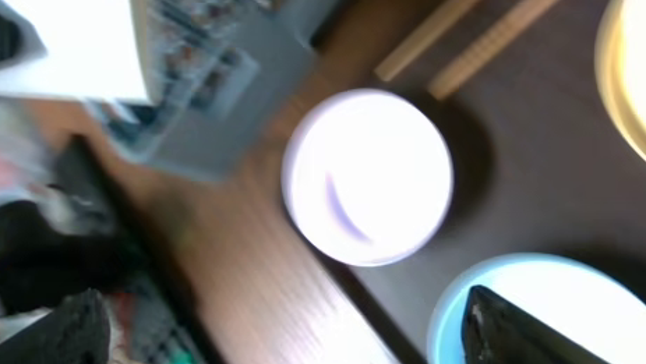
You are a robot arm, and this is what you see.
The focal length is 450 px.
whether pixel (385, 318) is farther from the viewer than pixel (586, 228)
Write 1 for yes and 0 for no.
1
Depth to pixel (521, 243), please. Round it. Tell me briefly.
Depth: 0.32 m.
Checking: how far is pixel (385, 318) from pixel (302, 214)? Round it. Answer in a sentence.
That's roughly 0.10 m.
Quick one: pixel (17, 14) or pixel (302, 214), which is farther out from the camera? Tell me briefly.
Looks like pixel (302, 214).
